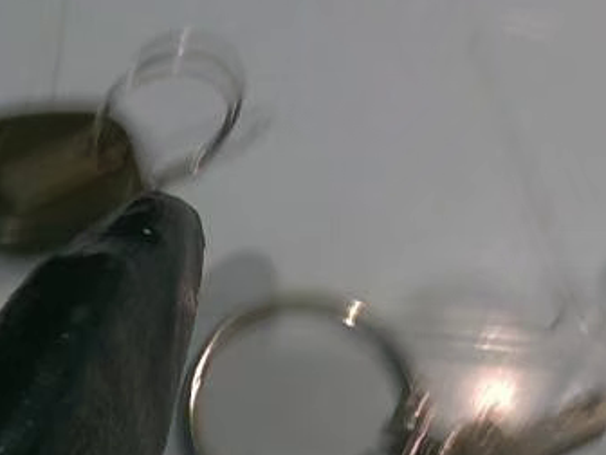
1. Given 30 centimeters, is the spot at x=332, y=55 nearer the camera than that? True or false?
true
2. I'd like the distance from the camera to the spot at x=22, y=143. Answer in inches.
approx. 5.6 inches
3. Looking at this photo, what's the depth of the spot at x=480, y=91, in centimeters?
approx. 19.5 centimeters
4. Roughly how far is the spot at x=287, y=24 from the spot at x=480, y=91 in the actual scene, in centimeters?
approx. 5.6 centimeters
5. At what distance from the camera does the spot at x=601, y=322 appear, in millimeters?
approx. 152 millimeters
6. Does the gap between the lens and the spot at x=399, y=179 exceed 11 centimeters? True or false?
true
